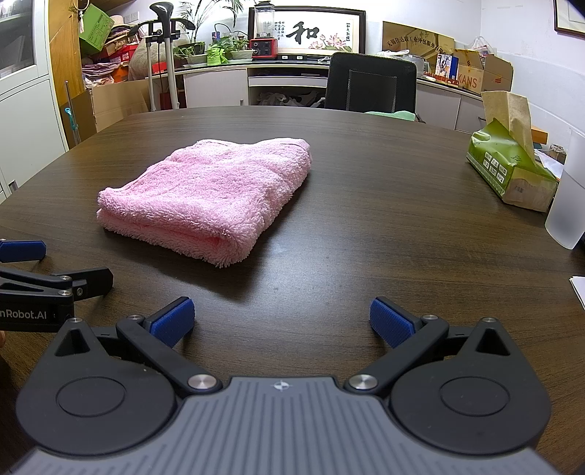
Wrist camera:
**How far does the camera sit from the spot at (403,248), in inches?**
Around 8.1 inches.

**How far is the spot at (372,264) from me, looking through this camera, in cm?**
Around 19.2 centimeters.

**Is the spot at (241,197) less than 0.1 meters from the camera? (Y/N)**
N.

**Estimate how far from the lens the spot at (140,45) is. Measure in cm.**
Around 140.6 centimeters.

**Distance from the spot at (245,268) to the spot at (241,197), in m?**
Around 0.053 meters.

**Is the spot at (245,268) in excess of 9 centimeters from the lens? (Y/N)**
Y.

